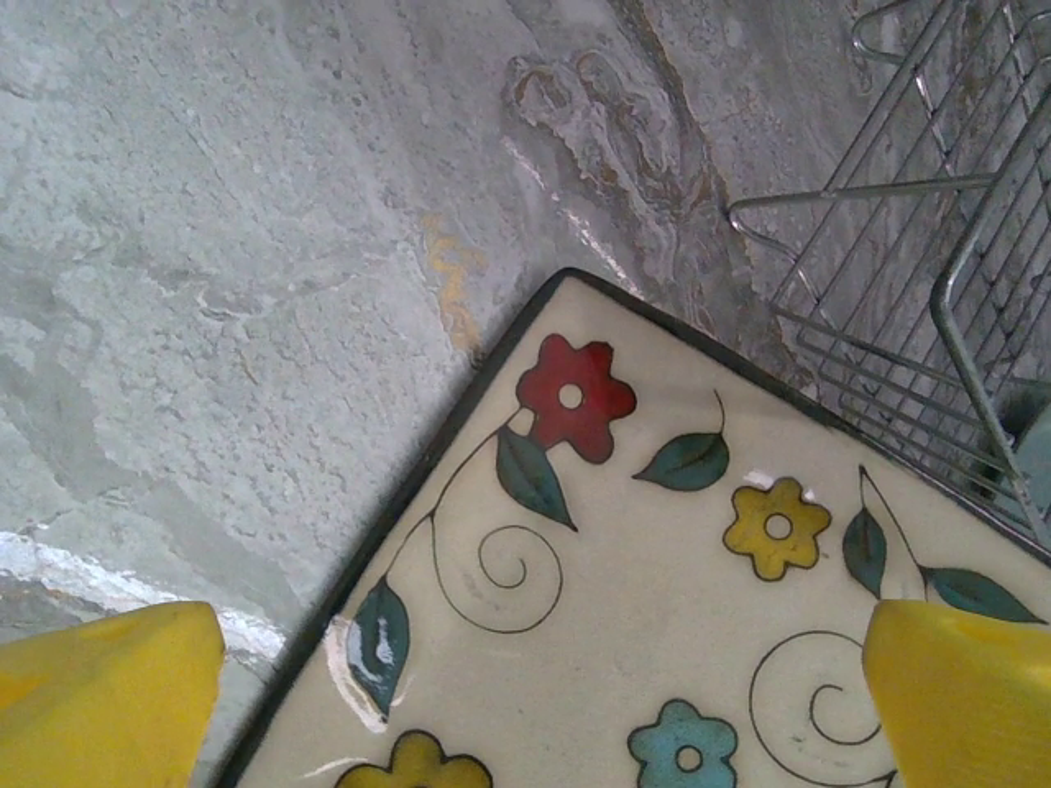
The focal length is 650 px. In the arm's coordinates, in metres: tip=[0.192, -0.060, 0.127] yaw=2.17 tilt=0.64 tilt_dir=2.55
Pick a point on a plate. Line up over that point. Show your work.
Plate: pixel (657, 560)
Spot straight below the gripper: (307, 437)
Gap right in the image: about 0.096 m
Gap up in the image: about -0.047 m
Image right, in the arm's axes = (cos(yaw), sin(yaw)) = (cos(2.17), sin(2.17)) = (-0.564, 0.826)
Image up, in the arm's axes = (-sin(yaw), cos(yaw)) = (-0.826, -0.564)
Move = gap right * image right + gap up * image up = 0.096 * (-0.564, 0.826) + (-0.047) * (-0.826, -0.564) = (-0.015, 0.106) m
Goal = tip + move = (0.192, -0.060) + (-0.015, 0.106) = (0.177, 0.046) m
Length of the move = sqrt((-0.015)^2 + 0.106^2) = 0.107 m
Lined up already (within 0.02 m)? 0.107 >= 0.02, so no
